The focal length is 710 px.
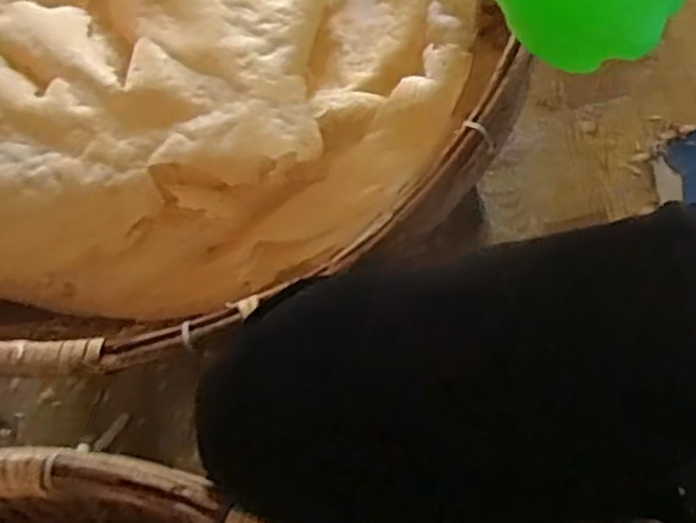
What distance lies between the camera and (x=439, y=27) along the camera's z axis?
0.657m

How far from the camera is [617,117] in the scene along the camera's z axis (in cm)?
95.7

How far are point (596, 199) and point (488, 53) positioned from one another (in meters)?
0.359

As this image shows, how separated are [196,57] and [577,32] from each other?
0.333m

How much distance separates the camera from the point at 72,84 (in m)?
0.639

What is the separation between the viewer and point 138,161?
24.28 inches

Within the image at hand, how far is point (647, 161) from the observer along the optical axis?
926 millimetres

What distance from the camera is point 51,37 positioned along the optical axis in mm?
662

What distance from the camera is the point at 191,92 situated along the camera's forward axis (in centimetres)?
62.0

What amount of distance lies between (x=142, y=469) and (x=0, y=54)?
0.395 meters

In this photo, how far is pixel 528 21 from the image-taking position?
432 millimetres

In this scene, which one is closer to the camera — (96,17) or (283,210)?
(283,210)

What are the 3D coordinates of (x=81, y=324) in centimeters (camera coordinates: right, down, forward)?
(-22.5, 5.2, 68.9)

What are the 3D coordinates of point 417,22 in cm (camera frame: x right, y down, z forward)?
(6.7, -22.6, 65.7)

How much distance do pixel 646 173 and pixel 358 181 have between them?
0.499 metres

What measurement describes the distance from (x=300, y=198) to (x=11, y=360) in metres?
0.234

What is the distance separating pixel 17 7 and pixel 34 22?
24 mm

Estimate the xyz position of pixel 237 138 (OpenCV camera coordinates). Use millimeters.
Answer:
(-84, -100, 594)

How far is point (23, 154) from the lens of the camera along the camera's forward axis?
2.058 ft
